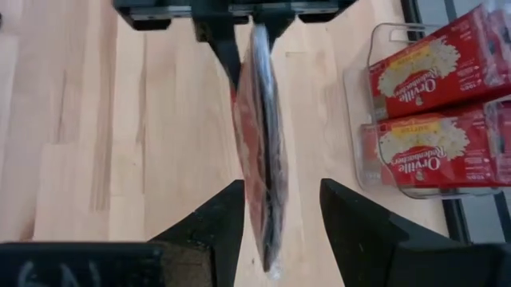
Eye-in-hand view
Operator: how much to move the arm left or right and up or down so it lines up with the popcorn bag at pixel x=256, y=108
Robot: left 1.1 cm and up 3.3 cm
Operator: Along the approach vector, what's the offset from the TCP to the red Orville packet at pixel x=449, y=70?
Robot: 27.1 cm
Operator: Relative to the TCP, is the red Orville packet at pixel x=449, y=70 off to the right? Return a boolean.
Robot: true
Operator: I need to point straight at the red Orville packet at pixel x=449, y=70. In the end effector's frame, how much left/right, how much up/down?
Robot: right 25.5 cm and up 2.8 cm
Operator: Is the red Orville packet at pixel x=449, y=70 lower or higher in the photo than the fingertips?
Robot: higher
